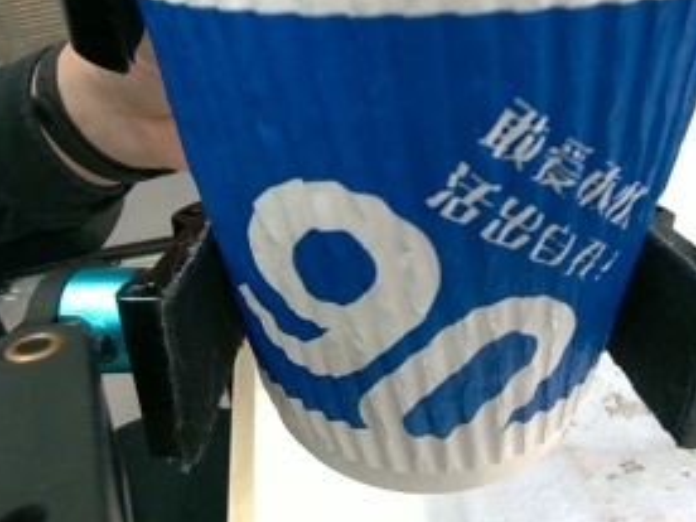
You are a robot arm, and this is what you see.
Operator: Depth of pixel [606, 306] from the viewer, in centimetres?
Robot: Maybe 8.1cm.
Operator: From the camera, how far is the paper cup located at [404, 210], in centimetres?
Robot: Looks like 6.2cm.
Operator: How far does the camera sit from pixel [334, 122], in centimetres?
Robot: Close to 5.7cm.
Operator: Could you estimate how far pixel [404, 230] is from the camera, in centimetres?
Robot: It's about 6.4cm away.
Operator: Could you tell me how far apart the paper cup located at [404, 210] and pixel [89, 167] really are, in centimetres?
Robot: ~22.0cm
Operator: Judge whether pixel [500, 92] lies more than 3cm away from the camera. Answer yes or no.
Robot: yes
